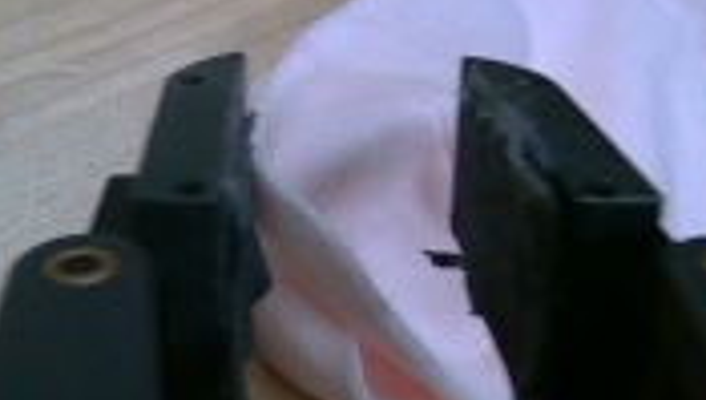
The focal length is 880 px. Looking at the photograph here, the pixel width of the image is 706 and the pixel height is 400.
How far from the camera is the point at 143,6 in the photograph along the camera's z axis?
140 mm

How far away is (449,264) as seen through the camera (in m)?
0.129

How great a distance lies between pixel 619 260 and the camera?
0.251 feet

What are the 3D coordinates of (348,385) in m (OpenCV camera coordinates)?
(-0.001, 0.021, 0.104)

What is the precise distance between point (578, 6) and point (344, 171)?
0.096m

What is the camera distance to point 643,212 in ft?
0.247

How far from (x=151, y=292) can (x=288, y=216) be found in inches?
1.32

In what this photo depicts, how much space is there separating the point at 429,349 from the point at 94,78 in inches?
2.53

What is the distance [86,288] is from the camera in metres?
0.067

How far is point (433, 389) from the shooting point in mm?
107

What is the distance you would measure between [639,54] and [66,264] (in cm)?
15.6

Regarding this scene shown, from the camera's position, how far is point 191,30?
0.143 m

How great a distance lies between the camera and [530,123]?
8.9 centimetres

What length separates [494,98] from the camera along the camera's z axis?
0.096 meters

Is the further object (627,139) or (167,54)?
(627,139)

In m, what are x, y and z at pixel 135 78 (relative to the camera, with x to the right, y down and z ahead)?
(-0.034, -0.019, 0.134)

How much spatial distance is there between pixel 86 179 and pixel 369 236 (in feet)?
0.134

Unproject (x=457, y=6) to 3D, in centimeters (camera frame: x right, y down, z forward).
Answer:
(2.0, -3.8, 17.0)
